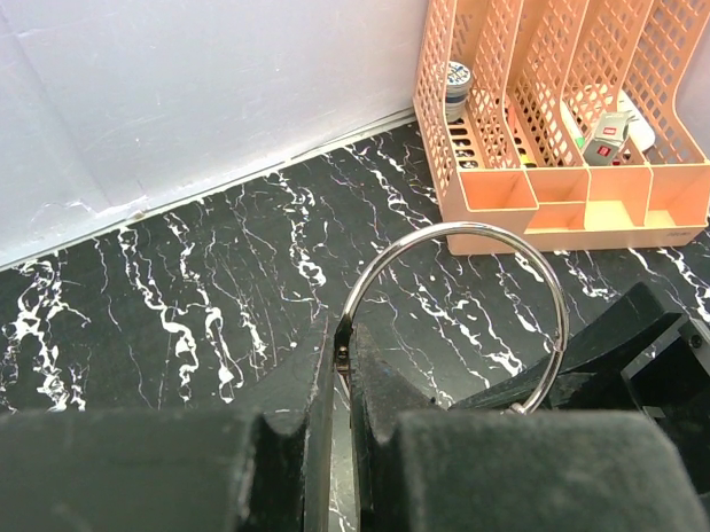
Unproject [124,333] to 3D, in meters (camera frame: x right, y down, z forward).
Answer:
(-0.260, 0.076, 0.500)

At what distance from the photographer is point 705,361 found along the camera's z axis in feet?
0.584

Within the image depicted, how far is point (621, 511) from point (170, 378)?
505 millimetres

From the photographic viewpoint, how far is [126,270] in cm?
54.4

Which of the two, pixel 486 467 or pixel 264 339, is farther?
pixel 264 339

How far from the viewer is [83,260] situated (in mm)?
549

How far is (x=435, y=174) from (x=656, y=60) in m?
0.352

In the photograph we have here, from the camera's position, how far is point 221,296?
531 millimetres

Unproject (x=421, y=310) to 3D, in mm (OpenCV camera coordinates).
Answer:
(79, 52, 533)

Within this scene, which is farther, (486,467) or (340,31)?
(340,31)

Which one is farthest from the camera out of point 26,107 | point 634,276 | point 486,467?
point 634,276

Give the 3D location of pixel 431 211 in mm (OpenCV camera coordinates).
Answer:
(105, -74, 616)

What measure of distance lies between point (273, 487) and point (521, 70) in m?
0.779

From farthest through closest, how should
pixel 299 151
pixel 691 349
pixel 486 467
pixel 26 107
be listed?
1. pixel 299 151
2. pixel 26 107
3. pixel 691 349
4. pixel 486 467

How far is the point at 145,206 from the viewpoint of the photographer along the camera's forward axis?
0.597 metres

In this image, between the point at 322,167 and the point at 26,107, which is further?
the point at 322,167

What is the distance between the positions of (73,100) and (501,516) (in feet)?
1.885

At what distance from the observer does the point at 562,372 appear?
0.732ft

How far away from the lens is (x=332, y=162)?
2.166ft

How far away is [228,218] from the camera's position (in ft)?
1.951

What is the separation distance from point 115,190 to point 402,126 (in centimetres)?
42.4

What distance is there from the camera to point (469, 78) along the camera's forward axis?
661 mm

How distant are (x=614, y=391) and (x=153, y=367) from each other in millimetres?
436
